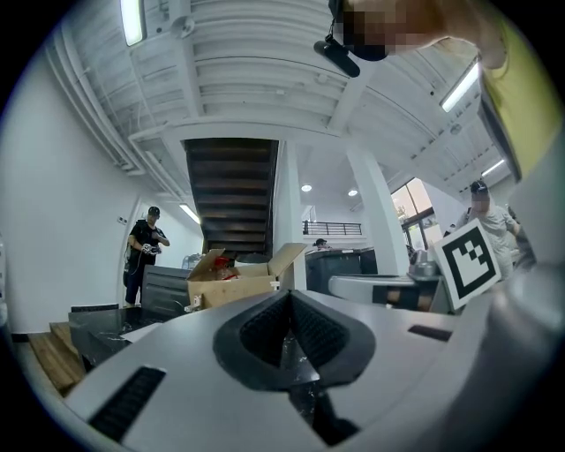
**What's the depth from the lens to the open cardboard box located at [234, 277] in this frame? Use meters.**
0.74 metres

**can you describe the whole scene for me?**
it's a wide fisheye view of a bright indoor space with white walls, a white beamed ceiling and strip lights. a dark gripper is at the bottom, with an open box behind it and a few people standing around. a dark staircase rises in the background and a black and white marker is on the right.

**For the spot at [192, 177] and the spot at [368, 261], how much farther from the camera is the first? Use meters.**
0.44 metres

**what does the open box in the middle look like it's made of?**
it looks like it's made of brown cardboard.

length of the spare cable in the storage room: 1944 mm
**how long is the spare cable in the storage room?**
the spare cable is 1944 mm long.

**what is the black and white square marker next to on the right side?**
it's next to a person in a light shirt and a dark cap.

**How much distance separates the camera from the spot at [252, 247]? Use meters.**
2.86 metres

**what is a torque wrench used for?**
it's used to tighten bolts or nuts to a specific torque.

